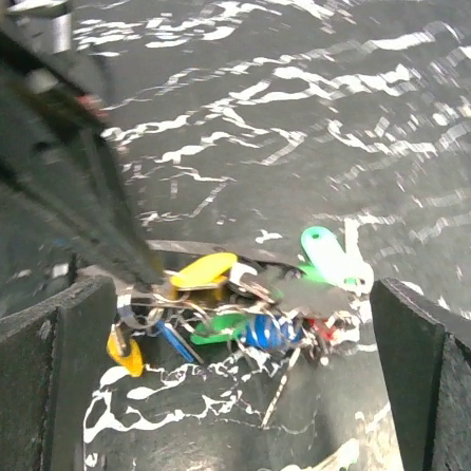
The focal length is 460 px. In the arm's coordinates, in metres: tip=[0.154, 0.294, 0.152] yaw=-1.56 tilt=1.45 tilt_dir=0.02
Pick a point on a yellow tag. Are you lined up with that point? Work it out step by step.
Yellow tag: at (196, 277)
Going straight down, the gripper lands at: (272, 389)
Offset right in the picture ≈ -0.032 m
Offset up in the picture ≈ 0.038 m
Picture right, in the arm's axes = (cos(yaw), sin(yaw)) = (cos(-1.56), sin(-1.56)) = (0.011, -1.000)
Picture up, in the arm's axes = (-sin(yaw), cos(yaw)) = (1.000, 0.011)
Move = offset right * picture right + offset up * picture up = -0.032 * (0.011, -1.000) + 0.038 * (1.000, 0.011) = (0.038, 0.032) m
Goal = tip + move = (0.154, 0.294) + (0.038, 0.032) = (0.192, 0.326) m
Distance to move = sqrt(0.038^2 + 0.032^2) = 0.050 m
Lined up (within 0.02 m)? 0.050 >= 0.02, so no
